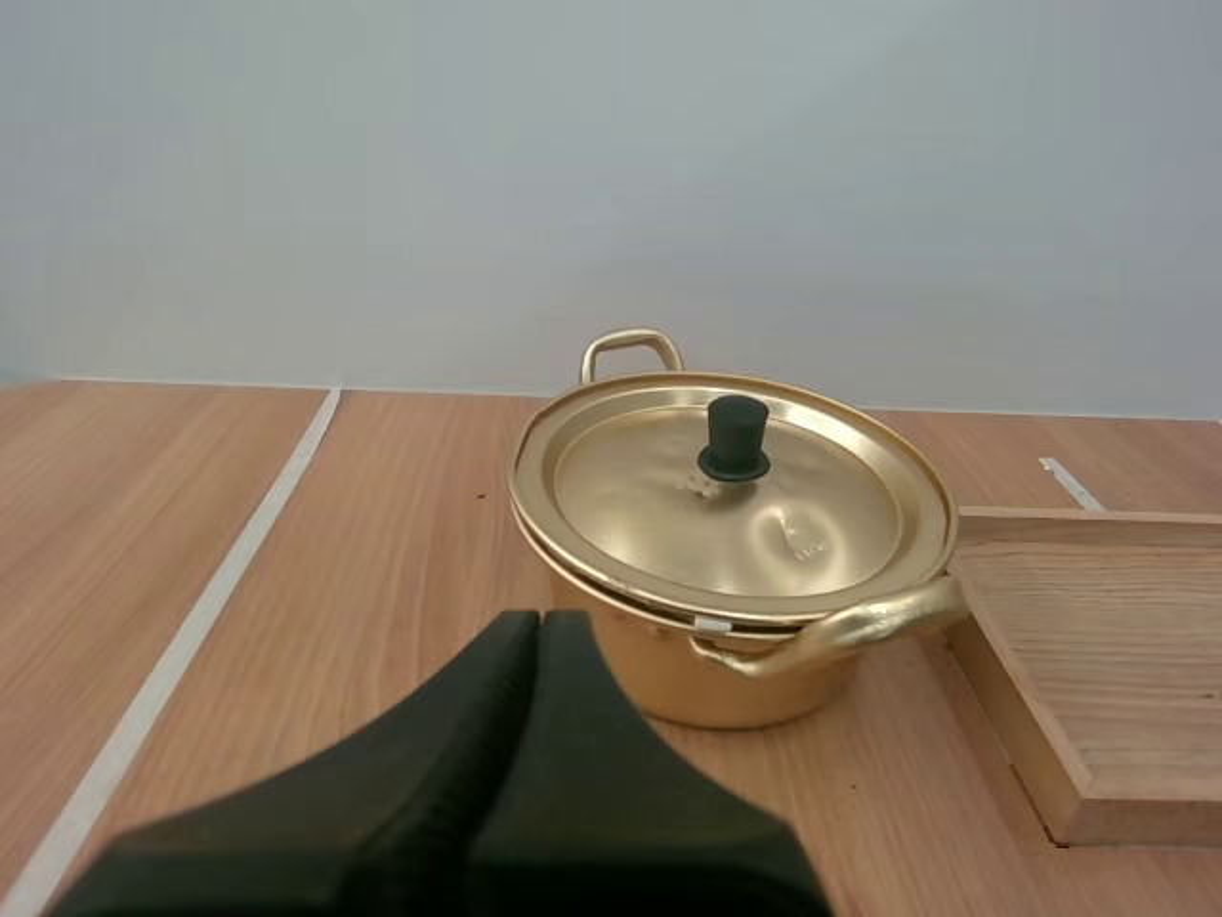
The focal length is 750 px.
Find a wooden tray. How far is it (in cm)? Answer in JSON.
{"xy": [1089, 648], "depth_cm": 30.8}
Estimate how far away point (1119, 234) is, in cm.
44.8
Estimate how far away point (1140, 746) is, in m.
0.266
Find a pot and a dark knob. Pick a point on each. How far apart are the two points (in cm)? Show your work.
Pot: pixel (745, 533), depth ~ 25.5 cm
Dark knob: pixel (732, 457), depth ~ 27.6 cm
Gap in the image plane ~ 2.6 cm
Depth gap = 27.6 - 25.5 = 2.1 cm
Total distance = sqrt(gap in the image plane**2 + depth gap**2) = sqrt(2.6**2 + 2.1**2) = 3.3 cm
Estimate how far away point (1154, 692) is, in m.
0.289
